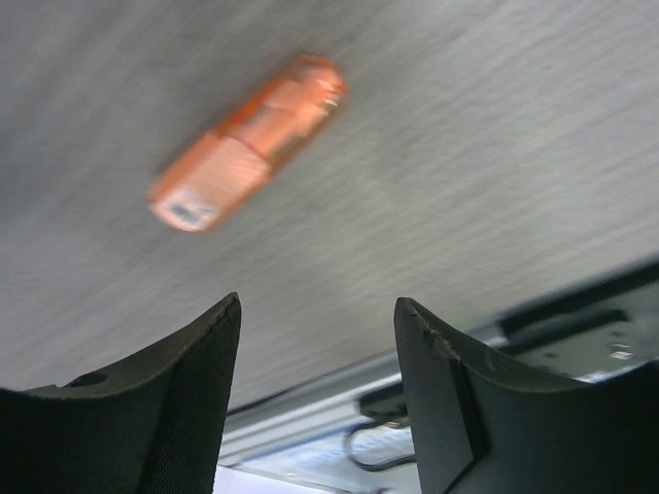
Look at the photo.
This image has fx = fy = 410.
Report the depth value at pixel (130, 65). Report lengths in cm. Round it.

12 cm

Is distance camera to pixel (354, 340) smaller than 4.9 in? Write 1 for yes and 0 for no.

0

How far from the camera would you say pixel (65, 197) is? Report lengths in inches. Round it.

6 in

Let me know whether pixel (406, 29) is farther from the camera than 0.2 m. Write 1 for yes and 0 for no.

0

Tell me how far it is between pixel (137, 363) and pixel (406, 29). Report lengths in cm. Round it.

11 cm

